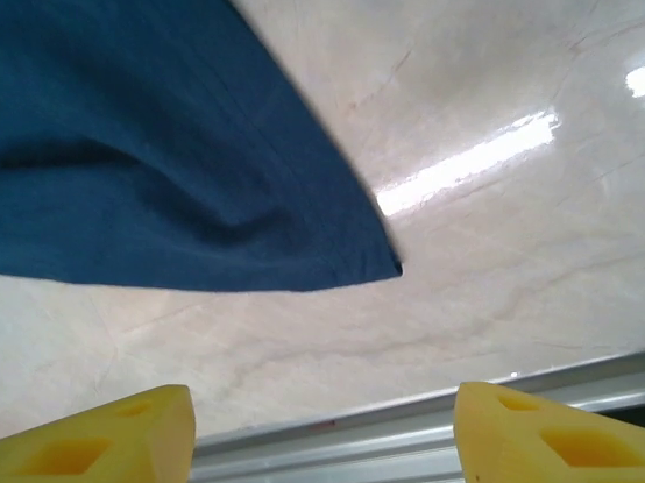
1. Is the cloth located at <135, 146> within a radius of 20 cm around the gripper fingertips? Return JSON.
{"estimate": true}
